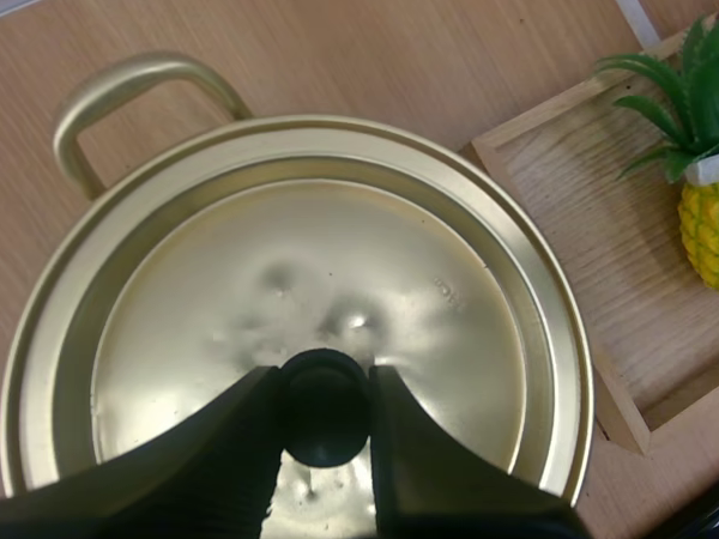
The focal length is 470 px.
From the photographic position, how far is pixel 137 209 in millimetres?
135

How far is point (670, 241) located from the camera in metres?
0.227

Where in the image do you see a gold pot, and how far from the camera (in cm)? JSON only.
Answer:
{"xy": [128, 89], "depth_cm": 12.4}

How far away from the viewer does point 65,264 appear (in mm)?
132

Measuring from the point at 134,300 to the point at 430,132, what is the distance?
15.3 cm

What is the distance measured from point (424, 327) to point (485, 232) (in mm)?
36

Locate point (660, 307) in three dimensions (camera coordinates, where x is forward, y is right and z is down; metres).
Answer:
(0.224, 0.150, 0.019)

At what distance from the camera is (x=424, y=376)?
0.145 meters

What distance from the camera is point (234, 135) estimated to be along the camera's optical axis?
139 mm

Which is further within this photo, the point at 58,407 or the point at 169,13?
the point at 169,13

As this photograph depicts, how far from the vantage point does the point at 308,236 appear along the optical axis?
0.475 feet

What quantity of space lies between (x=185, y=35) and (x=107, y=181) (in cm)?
7.7

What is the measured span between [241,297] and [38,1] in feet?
0.590

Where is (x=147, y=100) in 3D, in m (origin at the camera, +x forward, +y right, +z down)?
(0.213, -0.096, -0.077)

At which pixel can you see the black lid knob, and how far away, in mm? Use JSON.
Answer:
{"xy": [327, 405], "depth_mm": 119}

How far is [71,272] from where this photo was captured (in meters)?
0.132

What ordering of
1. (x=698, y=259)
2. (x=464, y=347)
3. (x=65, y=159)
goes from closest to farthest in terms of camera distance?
(x=65, y=159), (x=464, y=347), (x=698, y=259)

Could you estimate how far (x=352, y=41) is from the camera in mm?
225

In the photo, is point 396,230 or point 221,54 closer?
point 396,230
